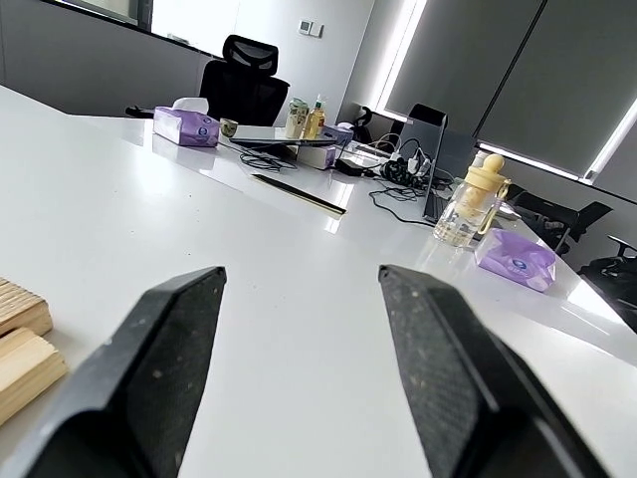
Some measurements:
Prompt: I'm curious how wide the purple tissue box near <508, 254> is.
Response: It's about 8.3 centimetres across.

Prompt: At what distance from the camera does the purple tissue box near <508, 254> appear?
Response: Somewhere near 56.2 centimetres.

